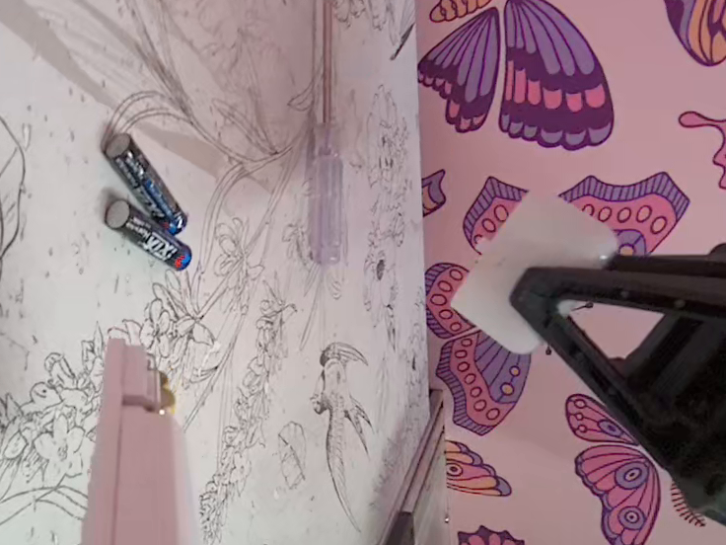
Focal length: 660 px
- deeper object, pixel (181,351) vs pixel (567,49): pixel (567,49)
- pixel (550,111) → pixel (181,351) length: 546 mm
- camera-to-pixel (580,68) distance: 701 mm
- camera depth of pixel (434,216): 764 mm
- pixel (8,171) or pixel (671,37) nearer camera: pixel (8,171)
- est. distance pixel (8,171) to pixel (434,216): 624 mm
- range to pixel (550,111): 716 mm
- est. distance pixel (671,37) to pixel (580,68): 65 mm
